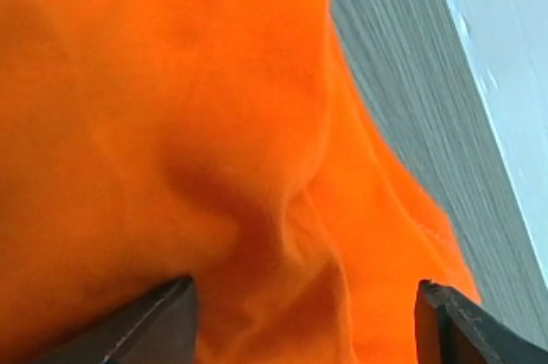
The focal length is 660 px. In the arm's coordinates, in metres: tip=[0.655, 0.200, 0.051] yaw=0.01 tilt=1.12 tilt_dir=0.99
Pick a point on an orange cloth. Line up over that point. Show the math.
Orange cloth: pixel (63, 93)
Where the gripper would land: (267, 298)
Gap right in the picture ≈ -0.050 m
Gap up in the picture ≈ 0.042 m
Picture right, in the arm's axes = (cos(yaw), sin(yaw)) = (cos(0.01), sin(0.01)) = (1.000, 0.010)
Picture up, in the arm's axes = (-sin(yaw), cos(yaw)) = (-0.010, 1.000)
Move = gap right * picture right + gap up * picture up = -0.050 * (1.000, 0.010) + 0.042 * (-0.010, 1.000) = (-0.050, 0.042) m
Target = tip + move = (0.655, 0.200) + (-0.050, 0.042) = (0.605, 0.242) m
Length of the move = sqrt((-0.050)^2 + 0.042^2) = 0.065 m
Lined up before the move (within 0.02 m)? 0.065 >= 0.02, so no
